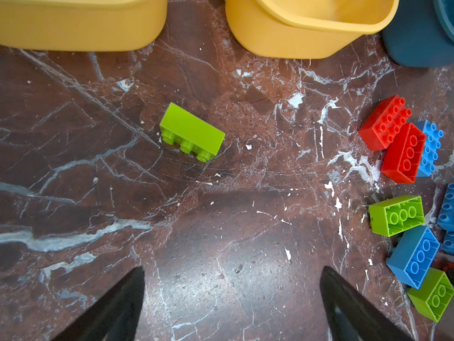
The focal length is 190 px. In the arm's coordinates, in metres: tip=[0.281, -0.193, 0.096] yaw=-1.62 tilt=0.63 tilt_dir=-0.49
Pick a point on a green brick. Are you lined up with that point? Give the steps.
Green brick: pixel (396, 214)
Going straight down, the gripper lands at: (202, 237)
Gap right in the image ≈ 0.225 m
Gap up in the image ≈ 0.013 m
Image right, in the arm's axes = (cos(yaw), sin(yaw)) = (cos(-1.62), sin(-1.62)) = (-0.049, -0.999)
Image up, in the arm's axes = (-sin(yaw), cos(yaw)) = (0.999, -0.049)
Move = gap right × image right + gap up × image up = 0.225 × (-0.049, -0.999) + 0.013 × (0.999, -0.049) = (0.002, -0.225) m
Goal = tip + move = (0.281, -0.193) + (0.002, -0.225) = (0.283, -0.418) m
Distance to move = √(0.002² + (-0.225)²) = 0.225 m
Lined up (within 0.02 m)? 0.225 ≥ 0.02, so no
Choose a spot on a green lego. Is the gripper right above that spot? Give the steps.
Green lego: pixel (184, 129)
Going straight down, the gripper lands at: (202, 237)
Gap right in the image ≈ -0.019 m
Gap up in the image ≈ 0.084 m
Image right, in the arm's axes = (cos(yaw), sin(yaw)) = (cos(-1.62), sin(-1.62)) = (-0.049, -0.999)
Image up, in the arm's axes = (-sin(yaw), cos(yaw)) = (0.999, -0.049)
Move = gap right × image right + gap up × image up = -0.019 × (-0.049, -0.999) + 0.084 × (0.999, -0.049) = (0.085, 0.015) m
Goal = tip + move = (0.281, -0.193) + (0.085, 0.015) = (0.366, -0.178) m
Distance to move = √(0.085² + 0.015²) = 0.086 m
Lined up (within 0.02 m)? 0.086 ≥ 0.02, so no
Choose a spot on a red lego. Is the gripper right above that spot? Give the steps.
Red lego: pixel (379, 129)
Going straight down, the gripper lands at: (202, 237)
Gap right in the image ≈ 0.202 m
Gap up in the image ≈ 0.105 m
Image right, in the arm's axes = (cos(yaw), sin(yaw)) = (cos(-1.62), sin(-1.62)) = (-0.049, -0.999)
Image up, in the arm's axes = (-sin(yaw), cos(yaw)) = (0.999, -0.049)
Move = gap right × image right + gap up × image up = 0.202 × (-0.049, -0.999) + 0.105 × (0.999, -0.049) = (0.095, -0.207) m
Goal = tip + move = (0.281, -0.193) + (0.095, -0.207) = (0.376, -0.400) m
Distance to move = √(0.095² + (-0.207)²) = 0.228 m
Lined up (within 0.02 m)? 0.228 ≥ 0.02, so no
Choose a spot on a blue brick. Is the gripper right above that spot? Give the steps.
Blue brick: pixel (409, 261)
Going straight down, the gripper lands at: (202, 237)
Gap right in the image ≈ 0.246 m
Gap up in the image ≈ -0.039 m
Image right, in the arm's axes = (cos(yaw), sin(yaw)) = (cos(-1.62), sin(-1.62)) = (-0.049, -0.999)
Image up, in the arm's axes = (-sin(yaw), cos(yaw)) = (0.999, -0.049)
Move = gap right × image right + gap up × image up = 0.246 × (-0.049, -0.999) + (-0.039) × (0.999, -0.049) = (-0.051, -0.244) m
Goal = tip + move = (0.281, -0.193) + (-0.051, -0.244) = (0.230, -0.437) m
Distance to move = √((-0.051)² + (-0.244)²) = 0.249 m
Lined up (within 0.02 m)? 0.249 ≥ 0.02, so no
